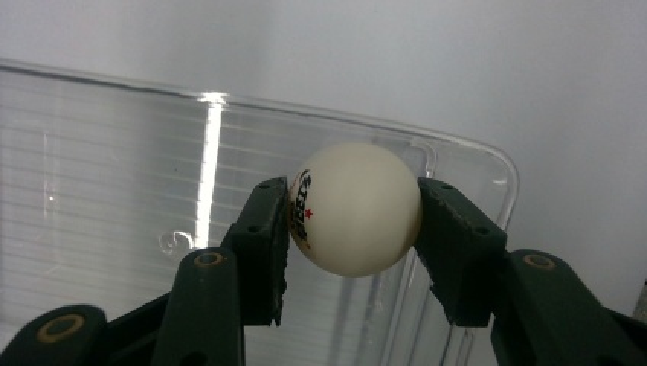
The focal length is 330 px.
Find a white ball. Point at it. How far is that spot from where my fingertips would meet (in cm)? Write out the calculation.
Where the fingertips would meet: at (353, 202), depth: about 11.2 cm
White ball: at (356, 205), depth: about 7.4 cm
Forward = object depth - fingertip depth = 7.4 - 11.2 = -3.8 cm
Right of the fingertips: about -0.3 cm
Down from the fingertips: about -0.2 cm
Total distance = sqrt(forward^2 + right^2 + down^2) = sqrt((-3.8)^2 + (-0.3)^2 + (-0.2)^2) = 3.8 cm
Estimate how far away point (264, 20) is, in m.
0.156
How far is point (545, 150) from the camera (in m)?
0.160
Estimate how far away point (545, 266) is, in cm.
6.5
